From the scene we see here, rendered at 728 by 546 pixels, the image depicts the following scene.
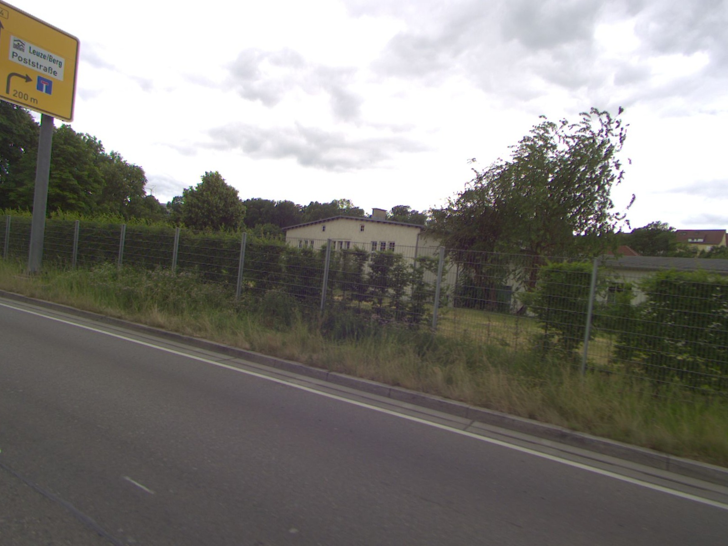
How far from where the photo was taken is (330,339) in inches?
354

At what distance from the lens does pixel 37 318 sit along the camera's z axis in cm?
875

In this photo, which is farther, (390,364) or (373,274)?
(373,274)

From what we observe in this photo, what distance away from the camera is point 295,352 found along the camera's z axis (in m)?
7.23

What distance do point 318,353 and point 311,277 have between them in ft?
12.7

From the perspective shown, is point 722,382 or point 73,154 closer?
point 722,382

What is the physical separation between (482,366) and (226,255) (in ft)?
27.5

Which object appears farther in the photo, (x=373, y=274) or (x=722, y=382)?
(x=373, y=274)

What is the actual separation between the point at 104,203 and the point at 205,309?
121 feet

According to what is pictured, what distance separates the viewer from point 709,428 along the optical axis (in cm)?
522

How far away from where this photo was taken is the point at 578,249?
25.5 meters

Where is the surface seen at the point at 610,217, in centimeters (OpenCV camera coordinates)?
(1349, -292, 2517)

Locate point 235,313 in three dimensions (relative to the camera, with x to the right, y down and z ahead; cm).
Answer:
(-256, 78, 885)

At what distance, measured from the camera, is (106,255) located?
15480 millimetres

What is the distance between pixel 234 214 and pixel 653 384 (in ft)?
139

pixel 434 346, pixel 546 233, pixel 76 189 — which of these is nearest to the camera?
pixel 434 346

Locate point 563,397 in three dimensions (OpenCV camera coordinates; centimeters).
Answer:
(258, 156, 587)

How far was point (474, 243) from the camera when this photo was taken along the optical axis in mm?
26788

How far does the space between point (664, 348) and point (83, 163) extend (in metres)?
41.4

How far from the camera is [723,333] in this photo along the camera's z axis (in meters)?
7.14

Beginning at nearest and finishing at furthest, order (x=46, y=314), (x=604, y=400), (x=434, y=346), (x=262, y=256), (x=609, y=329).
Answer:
(x=604, y=400)
(x=609, y=329)
(x=434, y=346)
(x=46, y=314)
(x=262, y=256)

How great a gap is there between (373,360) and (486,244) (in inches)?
800

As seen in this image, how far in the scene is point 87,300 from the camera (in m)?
9.86
